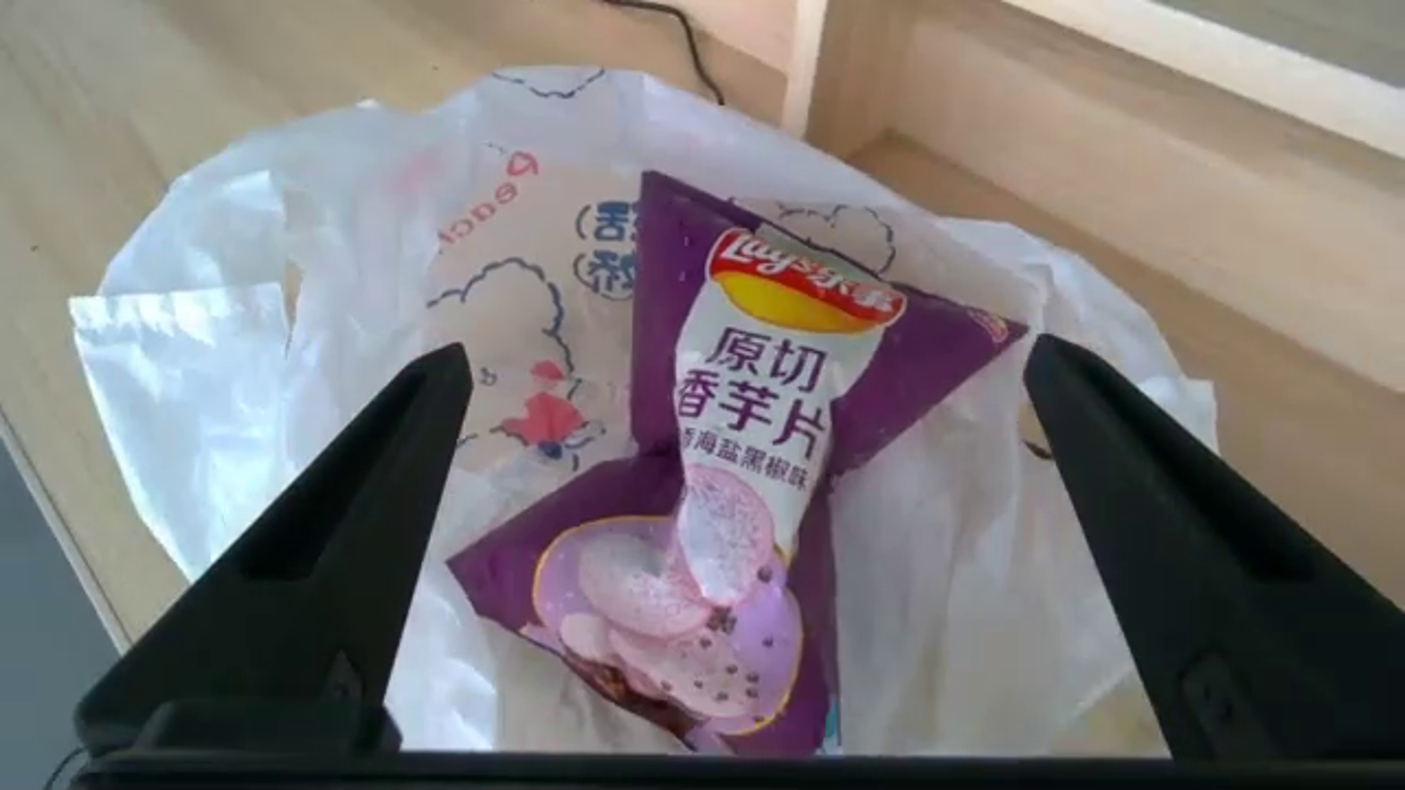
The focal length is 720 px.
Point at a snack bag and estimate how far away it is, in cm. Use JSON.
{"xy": [661, 571], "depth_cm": 21.5}
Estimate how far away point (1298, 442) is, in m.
0.363
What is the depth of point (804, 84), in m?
0.386
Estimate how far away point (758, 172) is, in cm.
31.5
